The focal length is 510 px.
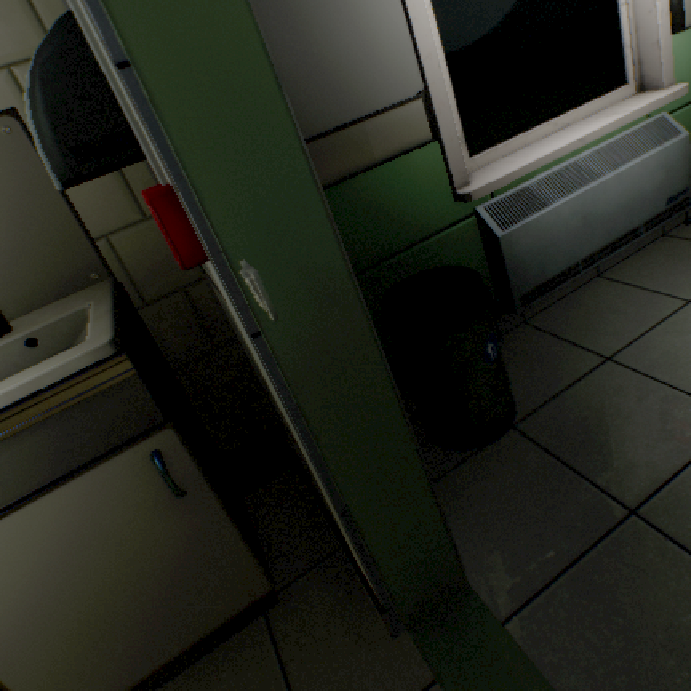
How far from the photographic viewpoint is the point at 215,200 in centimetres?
84

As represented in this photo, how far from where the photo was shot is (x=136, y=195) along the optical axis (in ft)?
5.19

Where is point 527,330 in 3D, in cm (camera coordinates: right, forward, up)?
(85, 232, 8)

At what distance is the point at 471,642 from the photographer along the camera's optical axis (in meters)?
1.32

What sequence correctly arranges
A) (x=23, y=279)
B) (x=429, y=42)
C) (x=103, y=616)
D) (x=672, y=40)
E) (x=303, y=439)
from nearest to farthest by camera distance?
1. (x=303, y=439)
2. (x=103, y=616)
3. (x=23, y=279)
4. (x=429, y=42)
5. (x=672, y=40)

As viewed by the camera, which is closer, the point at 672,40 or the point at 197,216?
the point at 197,216

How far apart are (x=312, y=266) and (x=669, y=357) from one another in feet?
5.19

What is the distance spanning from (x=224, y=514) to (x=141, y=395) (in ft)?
1.33

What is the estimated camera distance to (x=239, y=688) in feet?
4.88

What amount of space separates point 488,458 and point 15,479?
1346mm

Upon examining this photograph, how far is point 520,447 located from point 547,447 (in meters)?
0.09

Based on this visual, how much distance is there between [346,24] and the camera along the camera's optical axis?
162cm

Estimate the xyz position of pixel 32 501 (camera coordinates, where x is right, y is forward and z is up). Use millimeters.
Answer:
(-668, 1209, -325)

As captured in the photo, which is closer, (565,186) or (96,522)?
(96,522)

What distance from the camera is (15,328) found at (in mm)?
1455

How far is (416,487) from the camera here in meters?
1.24

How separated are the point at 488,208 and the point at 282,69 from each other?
987 millimetres

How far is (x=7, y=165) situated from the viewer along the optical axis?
1.43 meters

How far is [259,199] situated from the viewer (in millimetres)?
864

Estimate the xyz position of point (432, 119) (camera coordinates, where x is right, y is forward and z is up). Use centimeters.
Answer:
(33, 181, 85)

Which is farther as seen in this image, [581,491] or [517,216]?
[517,216]

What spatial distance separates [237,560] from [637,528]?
1.08 metres

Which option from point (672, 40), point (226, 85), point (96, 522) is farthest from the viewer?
point (672, 40)
